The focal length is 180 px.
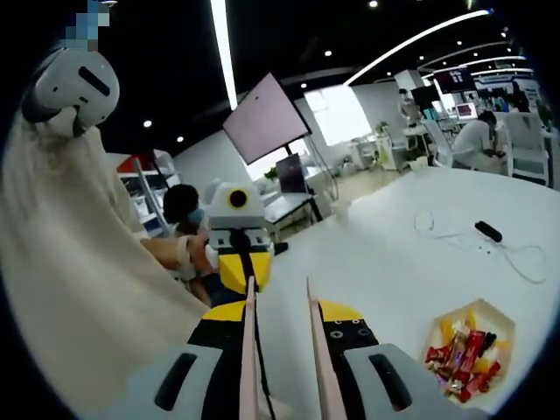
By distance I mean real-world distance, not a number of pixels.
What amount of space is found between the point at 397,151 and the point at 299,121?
3.415 m

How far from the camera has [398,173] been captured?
10.370ft

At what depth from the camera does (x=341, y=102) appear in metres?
4.533

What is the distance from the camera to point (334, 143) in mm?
4781

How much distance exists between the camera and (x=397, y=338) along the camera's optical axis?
24.5 cm

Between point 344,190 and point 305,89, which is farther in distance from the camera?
point 305,89

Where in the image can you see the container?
[490,315]

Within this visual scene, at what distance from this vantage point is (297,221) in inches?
117.60

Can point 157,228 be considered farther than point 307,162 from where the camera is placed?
No

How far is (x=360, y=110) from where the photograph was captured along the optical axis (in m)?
4.589

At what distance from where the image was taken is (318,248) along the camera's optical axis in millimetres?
693

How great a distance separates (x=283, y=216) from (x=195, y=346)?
2.895ft

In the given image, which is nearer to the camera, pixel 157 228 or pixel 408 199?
pixel 408 199

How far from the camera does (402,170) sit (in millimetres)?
3232

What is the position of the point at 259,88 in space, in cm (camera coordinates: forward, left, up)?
(73.8, 11.4, 62.0)

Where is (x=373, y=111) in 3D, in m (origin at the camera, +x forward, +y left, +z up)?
(4.589, -2.795, 3.268)

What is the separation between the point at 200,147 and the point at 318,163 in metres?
3.089

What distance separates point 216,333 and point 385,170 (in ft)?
14.770
